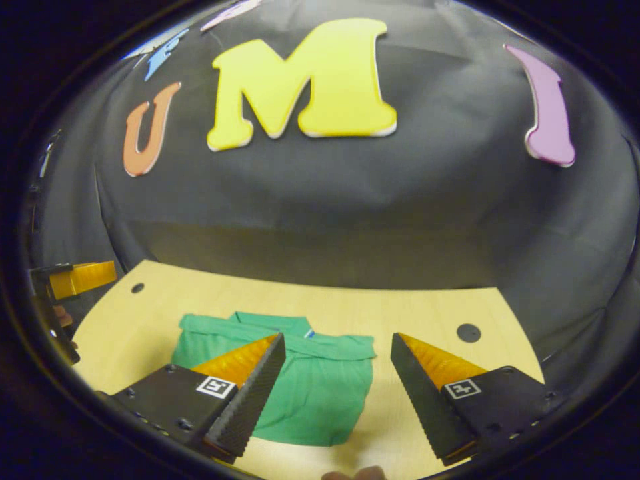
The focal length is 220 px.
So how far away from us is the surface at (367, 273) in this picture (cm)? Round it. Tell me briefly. Measured from the camera, the surface at (367, 273) is 43 cm away.
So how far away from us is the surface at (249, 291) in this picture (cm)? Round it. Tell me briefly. Measured from the camera, the surface at (249, 291) is 47 cm away.
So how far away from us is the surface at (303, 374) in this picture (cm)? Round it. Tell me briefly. Measured from the camera, the surface at (303, 374) is 27 cm away.
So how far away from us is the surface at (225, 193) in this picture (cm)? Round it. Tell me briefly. Measured from the camera, the surface at (225, 193) is 38 cm away.
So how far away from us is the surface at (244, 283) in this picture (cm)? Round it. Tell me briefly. Measured from the camera, the surface at (244, 283) is 50 cm away.
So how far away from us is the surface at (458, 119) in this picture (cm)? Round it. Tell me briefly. Measured from the camera, the surface at (458, 119) is 21 cm away.
